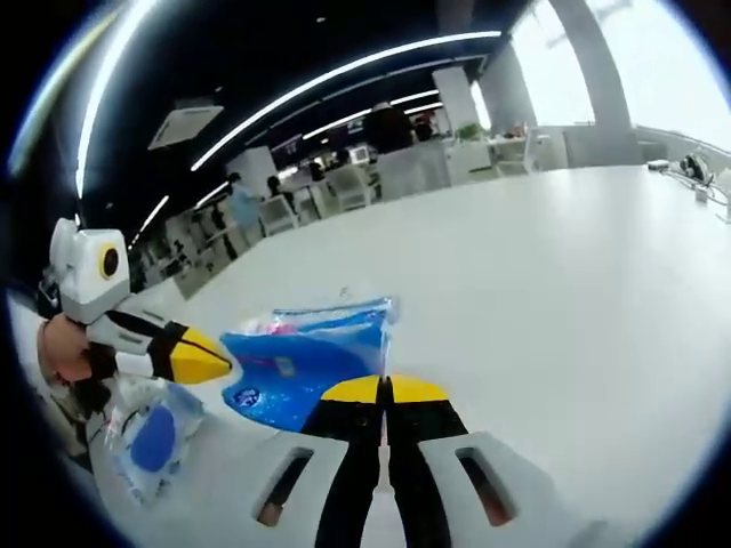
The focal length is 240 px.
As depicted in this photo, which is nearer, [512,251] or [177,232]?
[512,251]

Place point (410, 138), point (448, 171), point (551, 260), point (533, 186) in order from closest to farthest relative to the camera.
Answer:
point (551, 260)
point (533, 186)
point (448, 171)
point (410, 138)

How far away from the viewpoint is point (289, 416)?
126 mm

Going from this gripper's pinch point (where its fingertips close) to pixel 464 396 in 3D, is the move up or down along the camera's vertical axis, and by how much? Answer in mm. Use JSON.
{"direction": "down", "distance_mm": 47}

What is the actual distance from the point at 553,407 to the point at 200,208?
586.2 cm

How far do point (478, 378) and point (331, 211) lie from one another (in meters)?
3.970

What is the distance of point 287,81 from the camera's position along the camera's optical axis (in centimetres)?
277.4

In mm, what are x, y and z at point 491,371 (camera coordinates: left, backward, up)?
(-94, -172, -88)

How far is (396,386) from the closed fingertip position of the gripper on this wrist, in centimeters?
3.7

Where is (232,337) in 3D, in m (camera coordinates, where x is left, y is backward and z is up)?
(0.107, -0.148, -0.052)

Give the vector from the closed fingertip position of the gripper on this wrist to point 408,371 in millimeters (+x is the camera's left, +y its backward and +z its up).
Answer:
(-16, -77, -41)

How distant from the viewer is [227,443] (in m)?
0.161

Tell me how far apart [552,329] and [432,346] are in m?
0.121

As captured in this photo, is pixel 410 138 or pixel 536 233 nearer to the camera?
pixel 536 233

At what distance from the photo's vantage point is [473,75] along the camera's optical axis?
4.112 m

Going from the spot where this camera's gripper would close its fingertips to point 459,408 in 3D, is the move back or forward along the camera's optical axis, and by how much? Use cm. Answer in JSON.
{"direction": "forward", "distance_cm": 2.7}

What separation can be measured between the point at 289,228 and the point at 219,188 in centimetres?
320.7

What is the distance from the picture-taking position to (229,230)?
3.954 m

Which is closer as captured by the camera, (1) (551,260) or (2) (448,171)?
(1) (551,260)

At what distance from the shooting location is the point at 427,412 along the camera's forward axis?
0.071 metres

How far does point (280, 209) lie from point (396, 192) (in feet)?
6.121

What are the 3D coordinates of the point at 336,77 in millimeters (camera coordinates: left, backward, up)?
(811, -3552, 3627)

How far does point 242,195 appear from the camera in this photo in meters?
3.026

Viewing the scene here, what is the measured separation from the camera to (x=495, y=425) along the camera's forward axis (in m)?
0.130

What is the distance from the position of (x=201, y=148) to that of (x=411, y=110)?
4597mm

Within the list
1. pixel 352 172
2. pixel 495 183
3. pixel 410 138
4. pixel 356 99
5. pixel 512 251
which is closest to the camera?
pixel 512 251

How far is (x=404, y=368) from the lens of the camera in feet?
0.687
